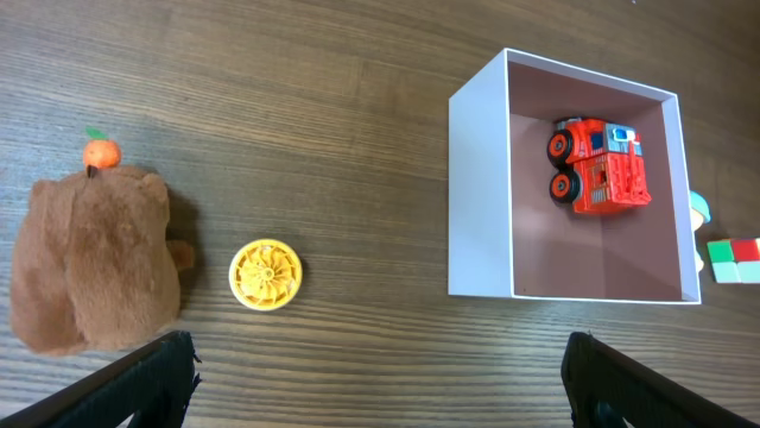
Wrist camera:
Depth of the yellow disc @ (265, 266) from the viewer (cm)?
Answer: about 27.5cm
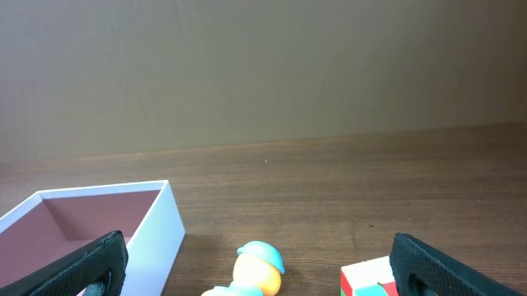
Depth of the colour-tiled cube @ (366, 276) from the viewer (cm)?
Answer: about 22.7cm
